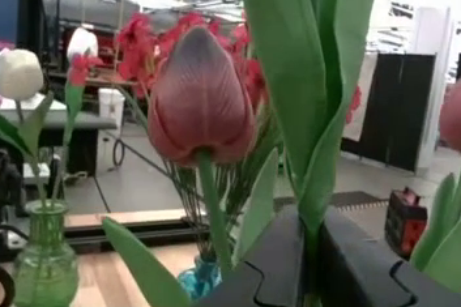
If someone pokes the right side of the stem at (205, 163) from the camera's perspective, does it slide farther or closer with respect to the white tulip at (17, 79)?
closer
If a vertical line is drawn on the image halfway between the white tulip at (17, 79) and the maroon tulip at (203, 119), is the white tulip at (17, 79) to its left or right?
left
